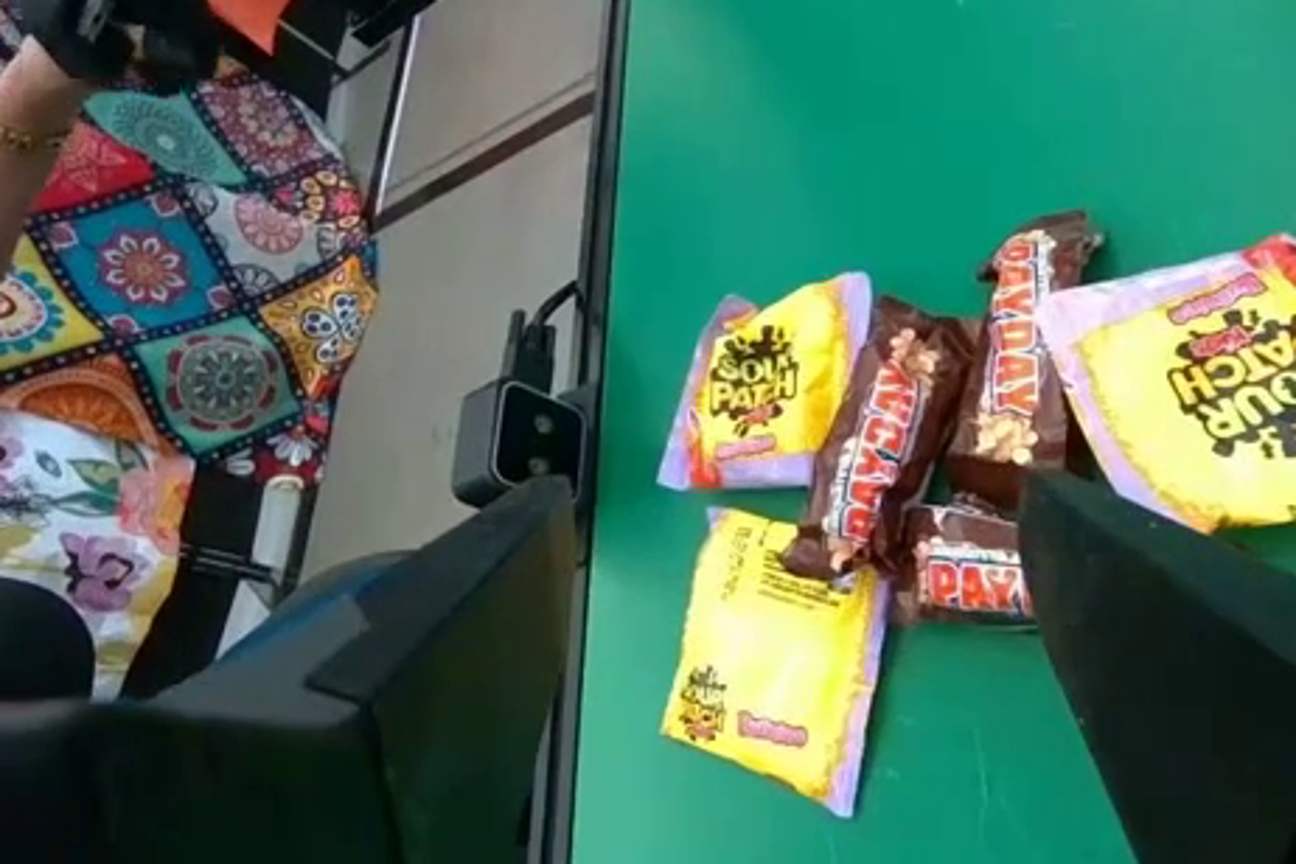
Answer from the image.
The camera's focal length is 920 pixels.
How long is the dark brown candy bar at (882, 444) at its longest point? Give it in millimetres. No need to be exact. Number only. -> 86
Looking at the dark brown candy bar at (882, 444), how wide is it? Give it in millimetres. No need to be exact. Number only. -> 32
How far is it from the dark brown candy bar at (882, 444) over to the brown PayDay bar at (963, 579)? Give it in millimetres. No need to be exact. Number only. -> 47
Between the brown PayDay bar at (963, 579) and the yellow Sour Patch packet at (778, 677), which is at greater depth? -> yellow Sour Patch packet
